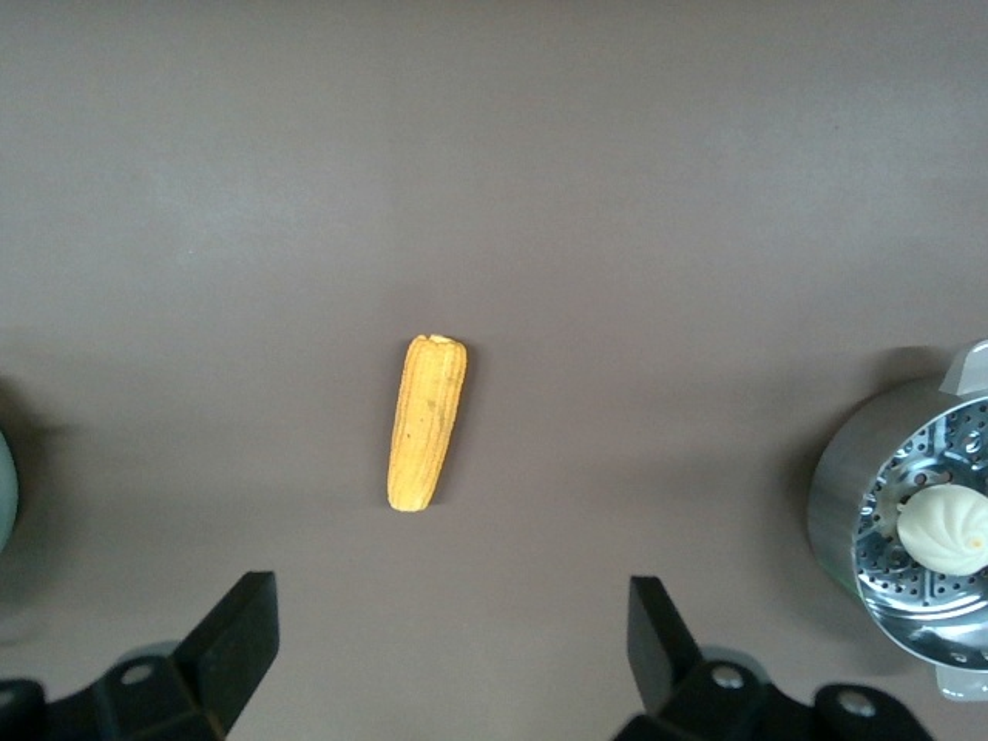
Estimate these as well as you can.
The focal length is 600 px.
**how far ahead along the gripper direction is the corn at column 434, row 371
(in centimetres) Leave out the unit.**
33.3

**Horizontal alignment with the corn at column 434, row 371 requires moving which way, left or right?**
left

